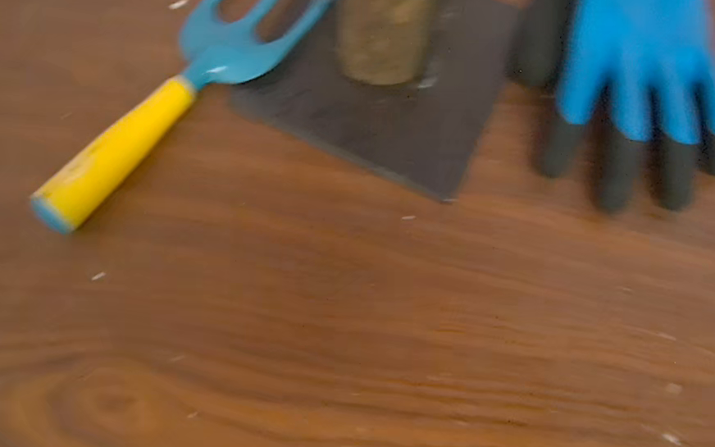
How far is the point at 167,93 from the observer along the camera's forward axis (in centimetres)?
31.6

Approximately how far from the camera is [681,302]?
0.296m

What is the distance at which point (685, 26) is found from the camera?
0.339 metres

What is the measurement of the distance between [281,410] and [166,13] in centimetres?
24.9

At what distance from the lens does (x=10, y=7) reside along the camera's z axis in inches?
14.13

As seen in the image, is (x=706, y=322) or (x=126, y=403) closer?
(x=126, y=403)

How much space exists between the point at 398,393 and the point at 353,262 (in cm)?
6.8

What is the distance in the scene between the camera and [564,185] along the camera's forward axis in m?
0.321

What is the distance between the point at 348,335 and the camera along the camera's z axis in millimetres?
278

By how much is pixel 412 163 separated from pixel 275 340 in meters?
0.120

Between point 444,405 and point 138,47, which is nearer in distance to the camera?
point 444,405

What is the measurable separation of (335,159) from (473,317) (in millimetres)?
112

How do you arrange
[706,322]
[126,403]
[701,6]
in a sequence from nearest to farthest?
[126,403]
[706,322]
[701,6]

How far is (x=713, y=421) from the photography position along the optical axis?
271 mm

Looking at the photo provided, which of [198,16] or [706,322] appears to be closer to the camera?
[706,322]

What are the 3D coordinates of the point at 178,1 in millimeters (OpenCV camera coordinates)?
(-119, -135, 366)

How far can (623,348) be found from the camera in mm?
284

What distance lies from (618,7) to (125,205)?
30.1 cm

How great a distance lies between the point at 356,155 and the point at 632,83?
155 millimetres

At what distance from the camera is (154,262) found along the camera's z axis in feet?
0.948

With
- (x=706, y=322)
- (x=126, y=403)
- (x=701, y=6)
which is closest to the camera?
(x=126, y=403)

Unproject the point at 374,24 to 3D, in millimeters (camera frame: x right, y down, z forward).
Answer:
(8, -96, 295)

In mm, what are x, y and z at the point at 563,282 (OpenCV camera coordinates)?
(109, 30, 297)
